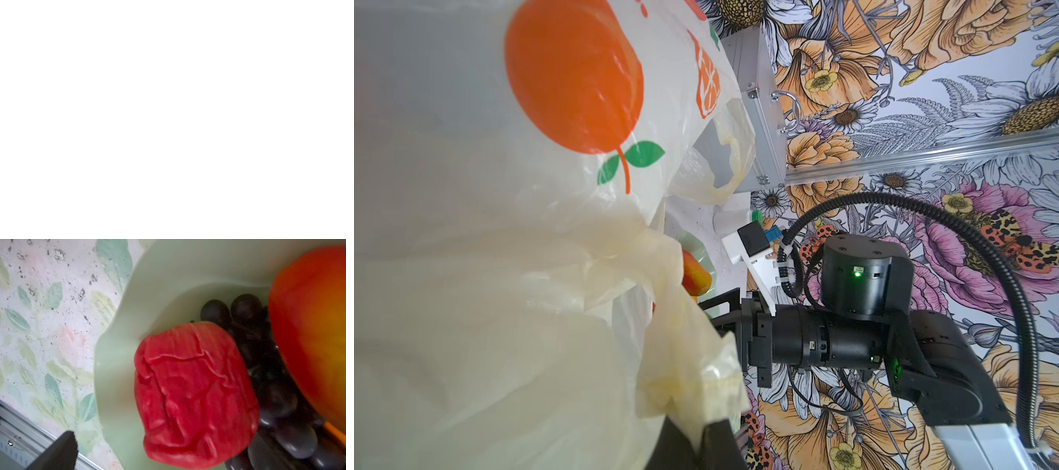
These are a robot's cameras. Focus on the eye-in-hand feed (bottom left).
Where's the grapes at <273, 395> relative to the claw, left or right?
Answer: right
